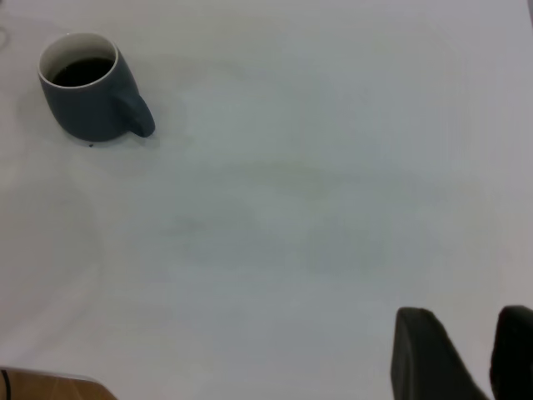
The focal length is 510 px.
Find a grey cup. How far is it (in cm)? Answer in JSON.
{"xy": [92, 96], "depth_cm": 52.1}
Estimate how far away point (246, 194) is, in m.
0.546
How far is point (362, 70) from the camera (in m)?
0.637
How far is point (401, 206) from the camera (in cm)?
54.1
